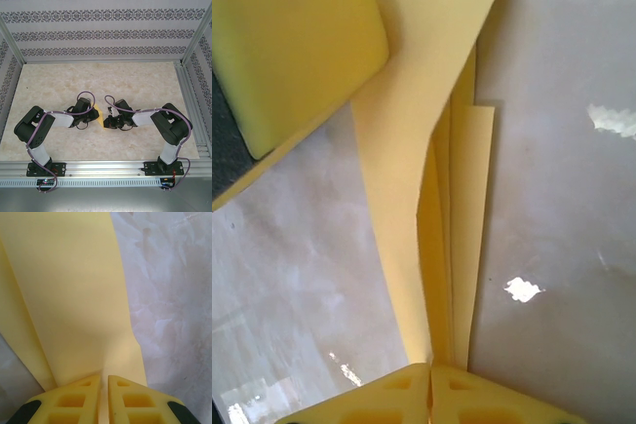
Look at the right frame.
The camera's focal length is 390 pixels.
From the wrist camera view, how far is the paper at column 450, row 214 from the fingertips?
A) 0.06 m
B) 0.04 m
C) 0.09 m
B
